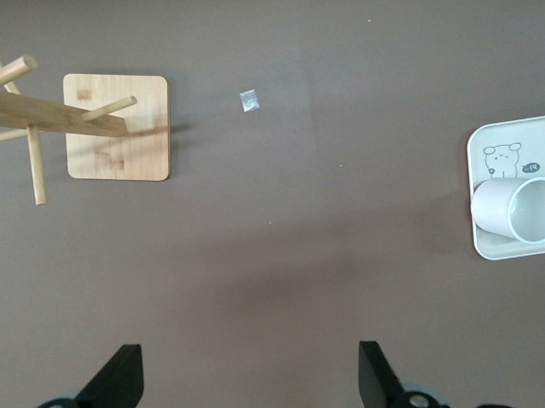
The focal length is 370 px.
what is distance of the spot at [506, 182] to the camera
A. 527 millimetres B. 281 millimetres C. 987 millimetres D. 150 millimetres
A
Guess how far the spot at [161, 346] is from the lens.
A. 1220 millimetres B. 4590 millimetres C. 629 millimetres D. 2367 millimetres
C
distance from camera to the spot at [199, 360]?
A. 631 millimetres B. 2599 millimetres C. 1012 millimetres D. 1621 millimetres
A
Quick check: how far is the spot at [506, 182] from the spot at [307, 119]?
A. 306 millimetres B. 486 millimetres
A
At what distance from the camera does the spot at [424, 210] appear?
A. 591 millimetres B. 199 millimetres C. 1018 millimetres D. 343 millimetres
A
I'd like the distance from the camera to the spot at [240, 256].
A. 309 millimetres B. 157 millimetres C. 1187 millimetres D. 605 millimetres
D
How far from the camera would you say the spot at [307, 119] is?
A. 901 millimetres B. 575 millimetres
B
How far away from the viewer does the spot at [203, 4] sit?
A. 1025 millimetres B. 1888 millimetres C. 556 millimetres
C
